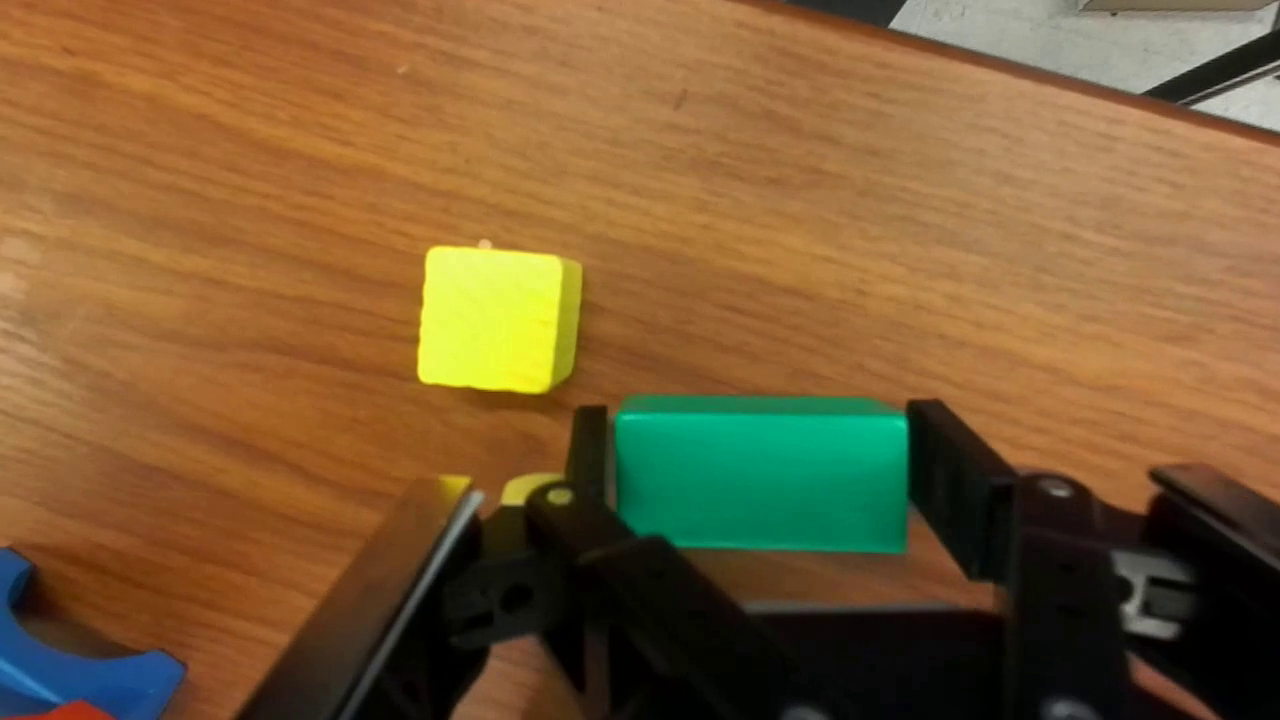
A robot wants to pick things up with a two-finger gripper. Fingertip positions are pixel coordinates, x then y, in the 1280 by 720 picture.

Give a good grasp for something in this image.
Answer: [[413, 305], [618, 331]]

